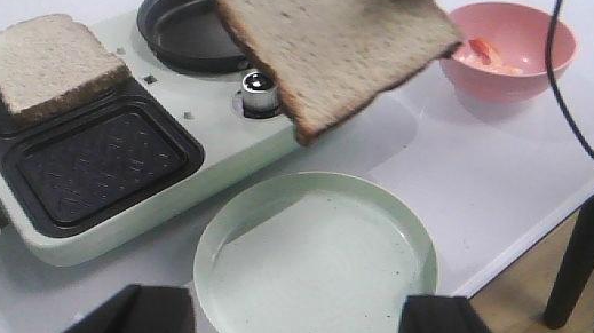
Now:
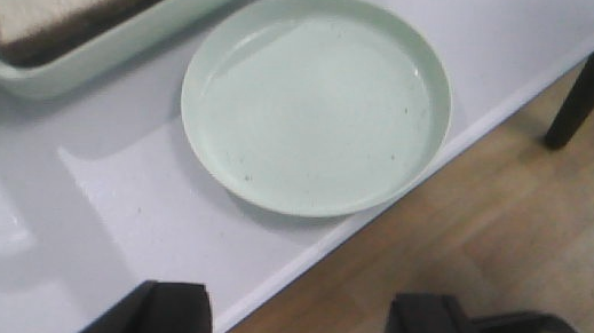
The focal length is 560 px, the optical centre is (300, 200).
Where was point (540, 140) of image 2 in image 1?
[539, 318]
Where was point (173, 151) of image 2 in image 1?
hidden
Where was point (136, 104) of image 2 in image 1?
[152, 271]
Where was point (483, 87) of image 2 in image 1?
[467, 252]
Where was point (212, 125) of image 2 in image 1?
[220, 288]
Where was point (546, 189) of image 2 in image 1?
out of view
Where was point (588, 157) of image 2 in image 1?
out of view
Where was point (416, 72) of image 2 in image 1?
[405, 239]
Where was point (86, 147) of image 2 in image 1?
hidden
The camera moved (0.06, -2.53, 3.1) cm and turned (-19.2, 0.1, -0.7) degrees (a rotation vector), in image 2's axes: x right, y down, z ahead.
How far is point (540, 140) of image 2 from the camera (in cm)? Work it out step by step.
Match in image 1: (539, 318)
Lens distortion: small
Corrected for the turn = (539, 318) rotated by (19.2, -0.1, 0.7) degrees = (534, 131)
Disparity in y = 131 - 140 = -9 px, too small to triangulate
Depth ~ 124.5 cm
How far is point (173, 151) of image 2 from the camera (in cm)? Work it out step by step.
Match in image 1: hidden, so can't triangulate
Depth ~ 39.4 cm
